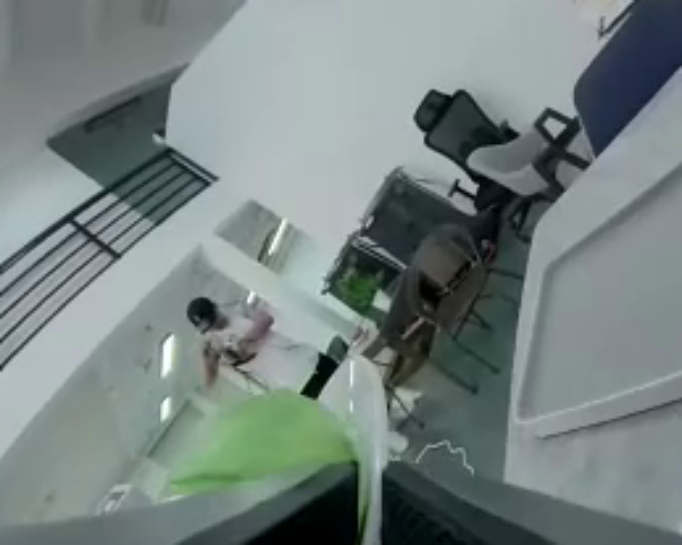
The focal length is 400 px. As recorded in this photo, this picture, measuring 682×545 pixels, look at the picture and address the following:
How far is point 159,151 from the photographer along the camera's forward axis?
16.279 ft

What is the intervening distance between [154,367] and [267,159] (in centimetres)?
314.0

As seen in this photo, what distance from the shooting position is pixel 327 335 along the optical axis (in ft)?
13.530

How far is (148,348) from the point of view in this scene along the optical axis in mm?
4812

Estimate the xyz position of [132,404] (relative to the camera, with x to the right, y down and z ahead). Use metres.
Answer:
(-2.816, 1.757, 4.964)

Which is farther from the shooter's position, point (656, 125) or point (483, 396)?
point (483, 396)

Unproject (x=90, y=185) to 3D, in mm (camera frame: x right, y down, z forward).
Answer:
(-2938, -1011, 4272)

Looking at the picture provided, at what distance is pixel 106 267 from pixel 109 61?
361.0cm

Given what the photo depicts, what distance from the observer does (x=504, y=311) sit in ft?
7.858

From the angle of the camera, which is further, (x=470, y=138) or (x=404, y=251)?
(x=404, y=251)

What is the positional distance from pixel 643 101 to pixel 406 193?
8.694ft

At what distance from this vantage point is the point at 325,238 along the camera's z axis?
14.974ft

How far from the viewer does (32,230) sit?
3.673 m

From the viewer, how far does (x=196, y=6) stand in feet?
20.999

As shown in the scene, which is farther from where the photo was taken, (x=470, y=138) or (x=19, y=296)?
(x=19, y=296)

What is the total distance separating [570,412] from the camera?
332 millimetres

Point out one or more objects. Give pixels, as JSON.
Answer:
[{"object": "vegetable", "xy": [246, 451]}]

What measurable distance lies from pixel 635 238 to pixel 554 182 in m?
1.099
